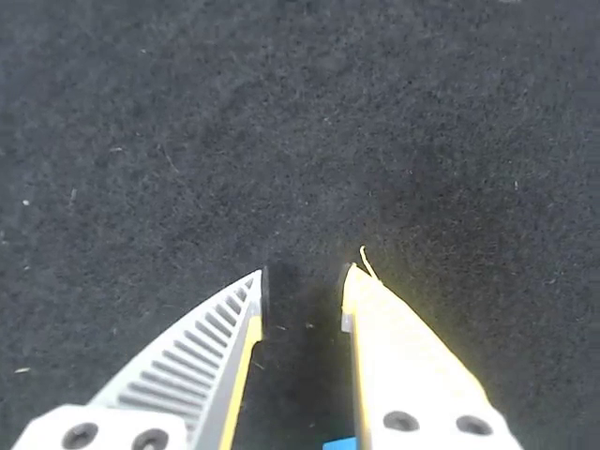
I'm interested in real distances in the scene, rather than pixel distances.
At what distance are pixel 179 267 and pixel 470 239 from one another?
93 millimetres

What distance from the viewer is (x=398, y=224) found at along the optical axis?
5.34 inches

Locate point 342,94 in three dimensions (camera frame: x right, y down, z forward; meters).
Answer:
(0.016, -0.038, 0.128)

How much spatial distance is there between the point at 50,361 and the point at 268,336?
0.062 meters

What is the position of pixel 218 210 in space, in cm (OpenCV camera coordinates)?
(-2.1, -0.3, 12.5)

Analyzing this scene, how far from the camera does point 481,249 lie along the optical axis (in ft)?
0.467

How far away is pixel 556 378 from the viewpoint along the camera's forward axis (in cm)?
15.4

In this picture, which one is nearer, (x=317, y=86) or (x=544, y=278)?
(x=317, y=86)

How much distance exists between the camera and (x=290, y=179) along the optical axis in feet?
0.418

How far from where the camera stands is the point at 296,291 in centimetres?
13.1

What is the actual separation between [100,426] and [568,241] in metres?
0.152

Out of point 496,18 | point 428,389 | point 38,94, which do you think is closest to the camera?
point 428,389

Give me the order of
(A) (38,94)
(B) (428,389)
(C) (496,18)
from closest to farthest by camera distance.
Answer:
(B) (428,389), (A) (38,94), (C) (496,18)

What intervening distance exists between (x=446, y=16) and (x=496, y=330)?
4.09 inches

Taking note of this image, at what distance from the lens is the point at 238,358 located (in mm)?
96

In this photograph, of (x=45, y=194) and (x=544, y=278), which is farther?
(x=544, y=278)

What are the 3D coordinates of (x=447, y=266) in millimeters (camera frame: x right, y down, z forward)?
(52, 15, 141)

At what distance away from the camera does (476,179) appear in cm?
13.9

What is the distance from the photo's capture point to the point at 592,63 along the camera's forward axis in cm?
14.3

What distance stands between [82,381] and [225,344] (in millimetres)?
56

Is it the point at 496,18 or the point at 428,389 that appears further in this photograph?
the point at 496,18

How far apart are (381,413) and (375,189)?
73 mm

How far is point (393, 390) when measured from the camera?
0.080m
